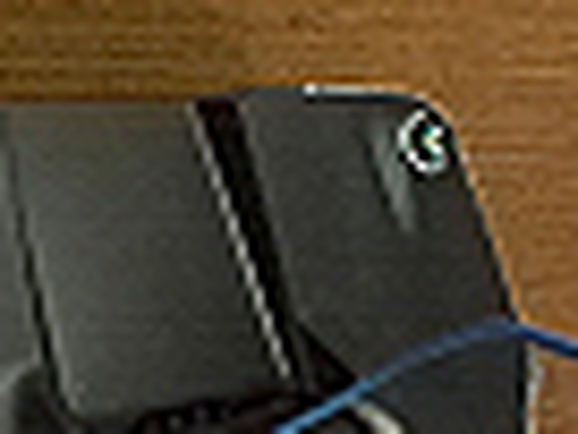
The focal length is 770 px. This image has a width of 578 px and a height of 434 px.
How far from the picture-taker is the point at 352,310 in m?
0.605

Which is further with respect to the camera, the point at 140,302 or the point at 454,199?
the point at 454,199

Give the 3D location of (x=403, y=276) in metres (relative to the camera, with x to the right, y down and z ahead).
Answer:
(0.090, 0.048, 0.647)

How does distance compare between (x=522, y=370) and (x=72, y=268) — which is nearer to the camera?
(x=72, y=268)

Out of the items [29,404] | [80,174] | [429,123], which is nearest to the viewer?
[29,404]

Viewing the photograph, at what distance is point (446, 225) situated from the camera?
69.6cm

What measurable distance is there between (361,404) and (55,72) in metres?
0.417

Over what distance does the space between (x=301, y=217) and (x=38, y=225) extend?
0.202m

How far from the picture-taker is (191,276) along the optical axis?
22.55 inches

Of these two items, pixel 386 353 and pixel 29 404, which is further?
pixel 386 353

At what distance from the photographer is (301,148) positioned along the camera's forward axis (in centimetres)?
63.0

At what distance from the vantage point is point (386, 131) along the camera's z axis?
0.688 m

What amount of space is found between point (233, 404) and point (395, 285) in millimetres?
170

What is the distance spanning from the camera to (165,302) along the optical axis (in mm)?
552

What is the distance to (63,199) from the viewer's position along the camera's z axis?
1.778ft

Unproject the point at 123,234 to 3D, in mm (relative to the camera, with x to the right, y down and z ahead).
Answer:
(-122, 13, 557)

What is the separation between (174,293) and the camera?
56.0cm

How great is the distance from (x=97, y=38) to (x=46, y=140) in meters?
0.251

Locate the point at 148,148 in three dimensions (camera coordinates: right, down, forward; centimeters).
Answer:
(-11.1, -5.4, 60.3)

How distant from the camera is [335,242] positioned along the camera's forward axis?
2.026ft

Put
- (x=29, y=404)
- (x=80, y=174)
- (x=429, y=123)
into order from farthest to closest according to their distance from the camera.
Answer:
(x=429, y=123) → (x=80, y=174) → (x=29, y=404)

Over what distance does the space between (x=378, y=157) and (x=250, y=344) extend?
0.661 ft

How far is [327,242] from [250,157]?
8.9 centimetres
